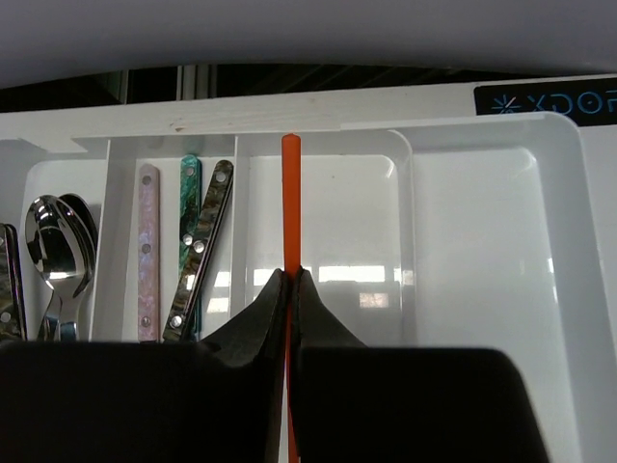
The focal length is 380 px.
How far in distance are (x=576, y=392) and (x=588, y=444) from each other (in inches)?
1.09

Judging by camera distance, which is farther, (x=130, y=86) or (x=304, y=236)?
(x=130, y=86)

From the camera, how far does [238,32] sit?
0.227 metres

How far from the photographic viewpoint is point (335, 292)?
9.31 inches

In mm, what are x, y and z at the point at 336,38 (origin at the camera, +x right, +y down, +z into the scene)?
(17, -123, 232)

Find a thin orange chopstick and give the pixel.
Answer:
(290, 192)

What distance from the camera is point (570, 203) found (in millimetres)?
221

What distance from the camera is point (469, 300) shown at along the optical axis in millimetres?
232

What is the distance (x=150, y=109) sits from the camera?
0.869 ft

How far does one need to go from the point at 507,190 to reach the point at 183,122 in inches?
8.74

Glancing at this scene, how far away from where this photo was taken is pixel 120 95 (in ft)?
0.903

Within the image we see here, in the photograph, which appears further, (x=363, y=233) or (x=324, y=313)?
(x=363, y=233)

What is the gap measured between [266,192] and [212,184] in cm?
3.5

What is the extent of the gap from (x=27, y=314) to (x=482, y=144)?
31.3 centimetres

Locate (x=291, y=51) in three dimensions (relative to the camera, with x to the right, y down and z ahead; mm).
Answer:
(-11, -122, 246)

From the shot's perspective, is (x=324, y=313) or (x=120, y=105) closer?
(x=324, y=313)

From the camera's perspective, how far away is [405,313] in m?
0.230

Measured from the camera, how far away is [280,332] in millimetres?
90
